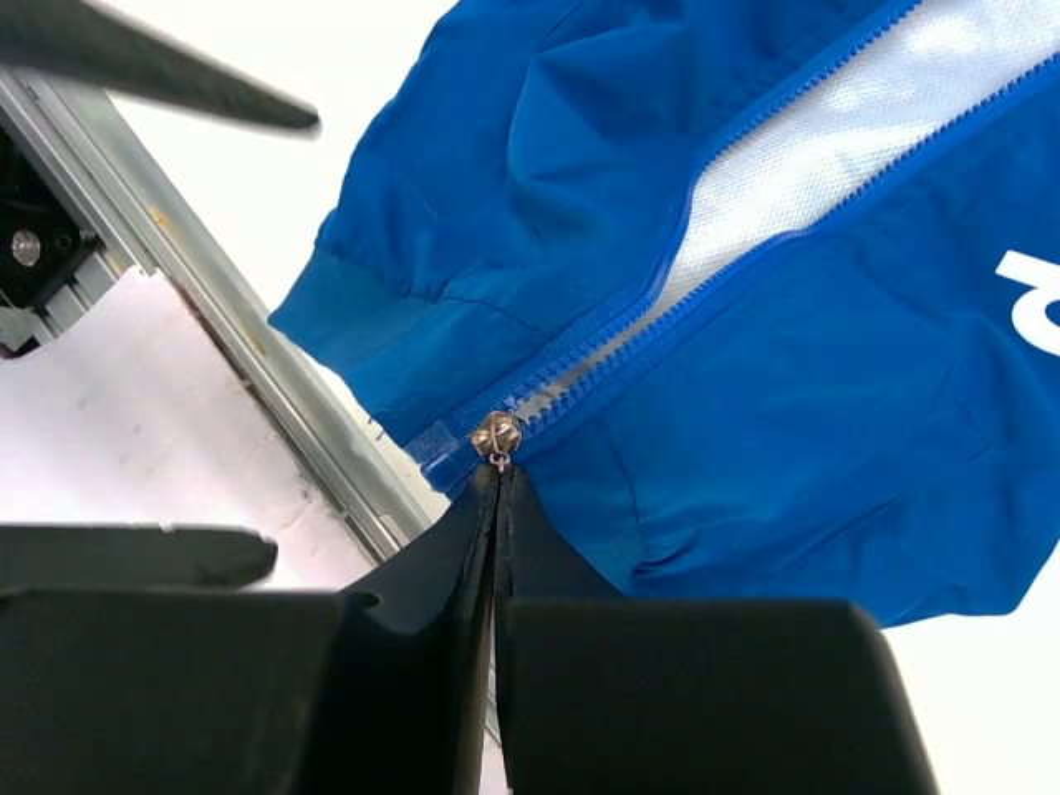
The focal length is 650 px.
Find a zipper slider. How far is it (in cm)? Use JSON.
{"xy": [494, 434], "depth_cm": 15.1}
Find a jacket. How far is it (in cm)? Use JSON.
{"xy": [795, 381], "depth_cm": 27.1}
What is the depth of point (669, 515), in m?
0.278
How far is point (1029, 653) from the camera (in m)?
0.302
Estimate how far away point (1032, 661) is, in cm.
30.3
